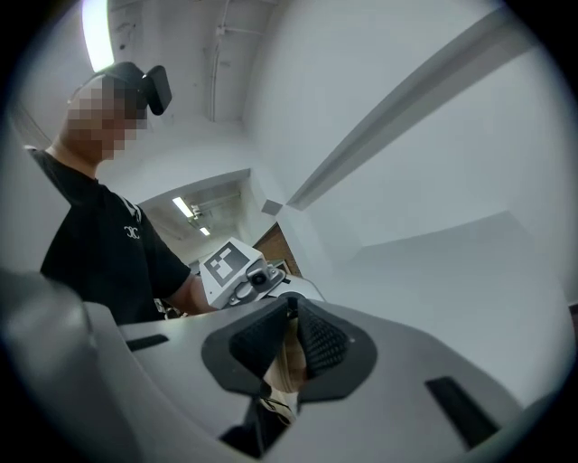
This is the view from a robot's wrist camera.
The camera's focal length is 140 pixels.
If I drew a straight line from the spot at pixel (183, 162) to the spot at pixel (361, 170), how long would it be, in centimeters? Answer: 205.2 cm
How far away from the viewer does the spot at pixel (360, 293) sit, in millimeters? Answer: 539 mm
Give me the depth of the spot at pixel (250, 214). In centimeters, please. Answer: 356.7 cm
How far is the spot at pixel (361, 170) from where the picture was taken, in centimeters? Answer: 87.1 cm
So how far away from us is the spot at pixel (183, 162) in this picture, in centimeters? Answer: 140.7 cm
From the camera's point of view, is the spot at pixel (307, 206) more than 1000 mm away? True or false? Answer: true
